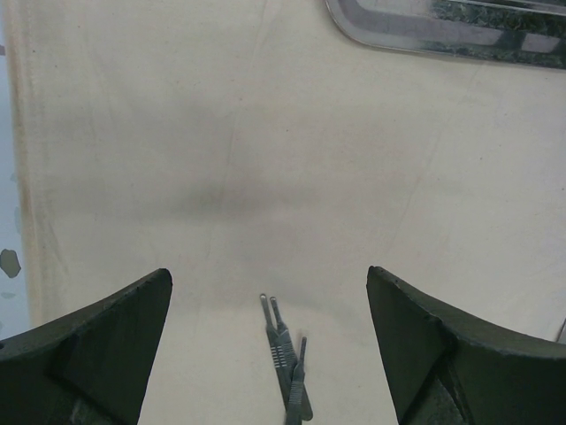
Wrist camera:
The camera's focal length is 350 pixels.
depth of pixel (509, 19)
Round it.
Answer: 9 inches
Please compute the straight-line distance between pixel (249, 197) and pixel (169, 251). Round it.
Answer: 3 inches
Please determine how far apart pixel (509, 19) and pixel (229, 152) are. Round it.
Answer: 8 inches
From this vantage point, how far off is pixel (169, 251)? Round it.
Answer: 9 inches
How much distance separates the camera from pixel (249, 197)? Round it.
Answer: 9 inches
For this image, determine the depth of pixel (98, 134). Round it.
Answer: 8 inches
